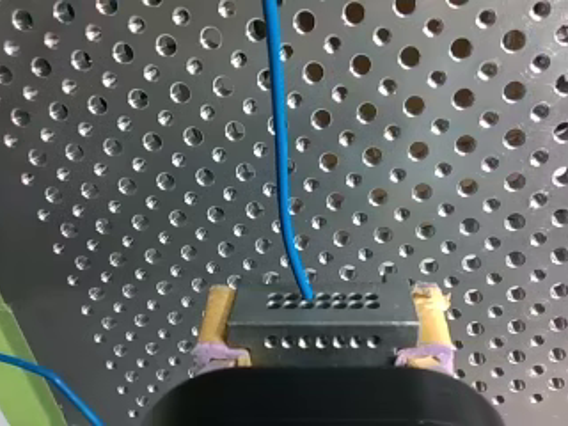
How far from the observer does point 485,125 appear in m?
0.228

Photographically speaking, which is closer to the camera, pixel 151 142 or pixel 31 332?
pixel 151 142

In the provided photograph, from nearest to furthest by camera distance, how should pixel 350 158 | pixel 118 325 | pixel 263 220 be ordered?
pixel 350 158 < pixel 263 220 < pixel 118 325

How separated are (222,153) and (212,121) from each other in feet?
0.055

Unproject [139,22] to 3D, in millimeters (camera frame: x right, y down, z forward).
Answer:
(-61, -81, 235)

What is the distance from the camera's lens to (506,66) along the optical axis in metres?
0.214

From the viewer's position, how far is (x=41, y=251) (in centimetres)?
29.5

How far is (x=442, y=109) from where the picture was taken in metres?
0.226

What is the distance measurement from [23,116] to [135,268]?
0.091m

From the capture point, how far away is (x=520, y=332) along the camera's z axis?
0.268 m

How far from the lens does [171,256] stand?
11.13 inches

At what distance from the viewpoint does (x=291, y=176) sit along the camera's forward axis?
0.823 feet

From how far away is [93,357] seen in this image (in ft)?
1.063

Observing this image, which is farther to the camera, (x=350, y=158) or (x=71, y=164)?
(x=71, y=164)

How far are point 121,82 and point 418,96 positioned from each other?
0.430ft

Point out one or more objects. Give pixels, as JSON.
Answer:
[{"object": "blue cable", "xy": [281, 160]}, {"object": "black connector", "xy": [322, 322]}]

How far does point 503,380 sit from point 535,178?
0.118m

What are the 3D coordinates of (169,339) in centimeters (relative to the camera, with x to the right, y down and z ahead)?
(-6.5, 7.2, 30.7)
